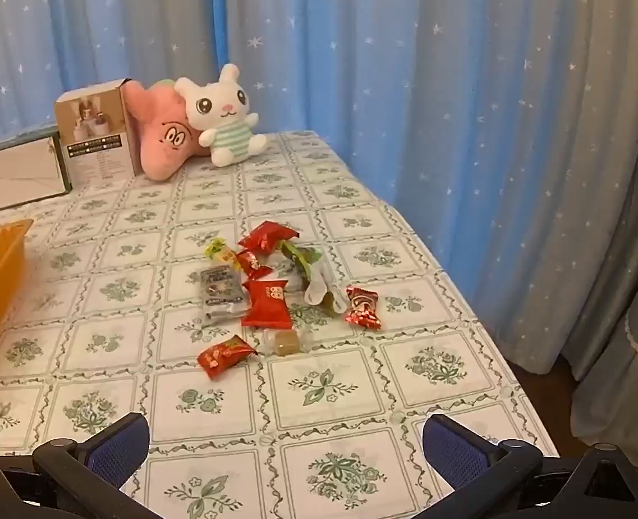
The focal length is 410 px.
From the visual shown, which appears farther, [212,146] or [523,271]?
[523,271]

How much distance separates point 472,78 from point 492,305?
29.03 inches

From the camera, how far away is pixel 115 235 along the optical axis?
54.8cm

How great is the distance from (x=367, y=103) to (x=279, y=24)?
28.1 centimetres

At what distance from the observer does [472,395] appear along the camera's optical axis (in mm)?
322

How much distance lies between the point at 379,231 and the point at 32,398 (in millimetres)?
448

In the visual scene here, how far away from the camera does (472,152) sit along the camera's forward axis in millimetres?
992

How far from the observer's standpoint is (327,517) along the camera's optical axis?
237 millimetres

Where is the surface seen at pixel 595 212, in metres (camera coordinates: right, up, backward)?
(0.750, 0.152, -0.960)

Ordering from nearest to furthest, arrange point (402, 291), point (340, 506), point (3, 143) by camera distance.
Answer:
point (340, 506) < point (402, 291) < point (3, 143)

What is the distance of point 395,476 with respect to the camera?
0.263 metres

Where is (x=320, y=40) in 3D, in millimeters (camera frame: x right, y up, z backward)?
(12, 502, -870)

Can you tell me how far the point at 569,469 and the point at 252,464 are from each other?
0.807ft

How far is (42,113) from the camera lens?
0.923m

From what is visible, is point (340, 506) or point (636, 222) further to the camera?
point (636, 222)

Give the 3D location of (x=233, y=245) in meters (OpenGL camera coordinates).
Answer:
(-0.107, 0.018, -0.523)

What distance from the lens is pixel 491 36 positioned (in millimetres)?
831

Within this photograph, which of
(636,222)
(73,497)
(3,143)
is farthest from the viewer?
(636,222)

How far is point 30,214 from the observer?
633mm

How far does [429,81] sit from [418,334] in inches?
28.66

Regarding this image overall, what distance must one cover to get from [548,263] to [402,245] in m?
0.832

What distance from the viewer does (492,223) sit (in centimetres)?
114.8

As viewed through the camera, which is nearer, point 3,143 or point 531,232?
point 3,143
